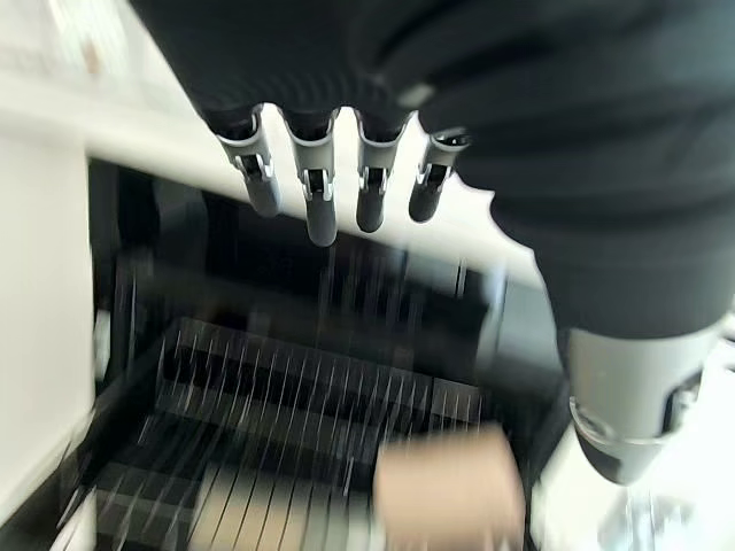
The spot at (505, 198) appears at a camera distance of 2.8 inches.
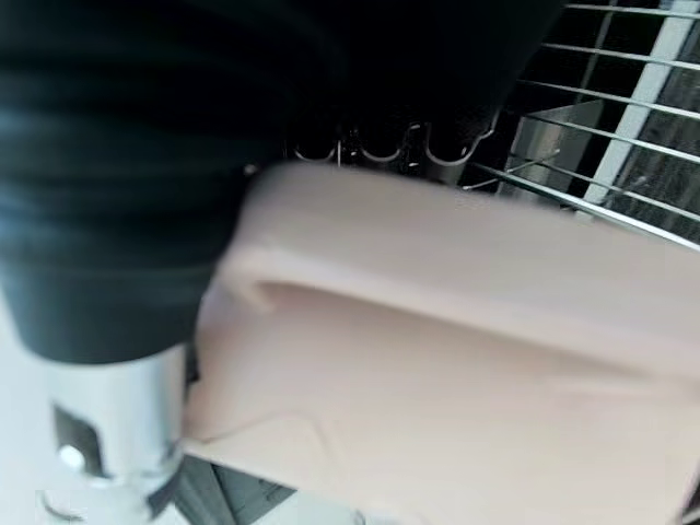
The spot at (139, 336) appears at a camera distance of 2.4 inches.
